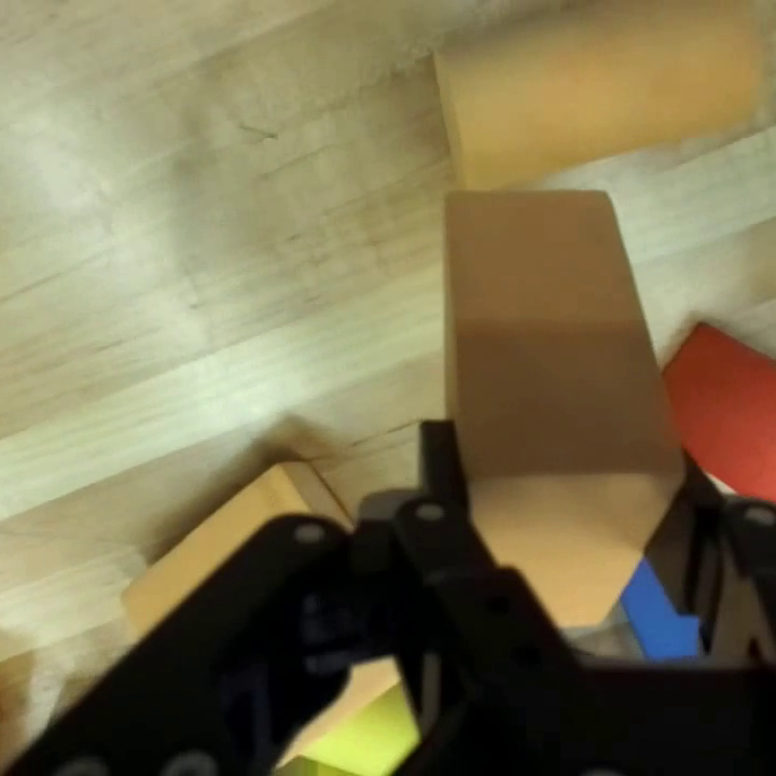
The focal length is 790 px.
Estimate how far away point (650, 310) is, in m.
0.251
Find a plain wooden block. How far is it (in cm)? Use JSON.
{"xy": [288, 488], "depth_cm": 23.9}
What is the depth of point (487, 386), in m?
0.141
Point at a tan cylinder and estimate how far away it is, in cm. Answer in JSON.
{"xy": [608, 79], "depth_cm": 18.8}
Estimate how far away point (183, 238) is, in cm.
23.5
